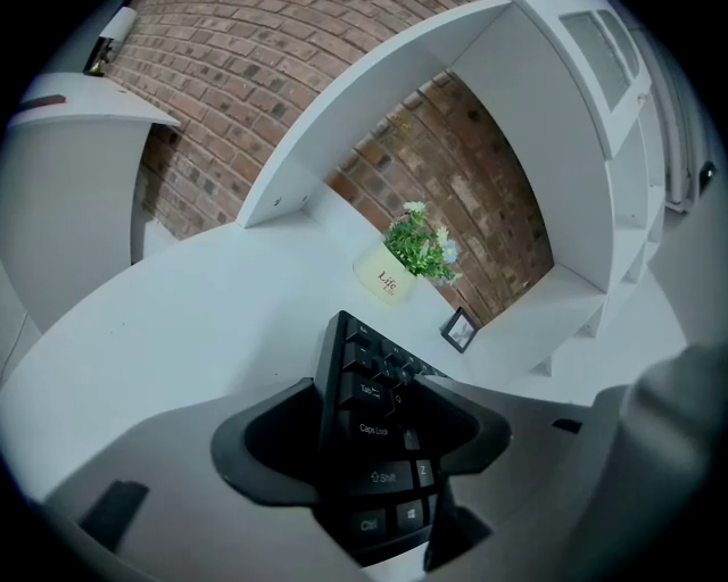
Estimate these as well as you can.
Find the distance between pixel column 478, row 208 and pixel column 315, row 244. Answer in mm.
They're about 479 mm apart.

Find the distance between pixel column 295, row 138 and pixel column 482, row 272. Answer in mm.
They're about 649 mm apart.

Find the distance between pixel column 408, row 227 and pixel column 286, row 392. Answer in mm.
They're about 298 mm apart.

Who's closer to the camera, pixel column 478, row 208 or pixel column 286, row 392?
The closer one is pixel column 286, row 392.

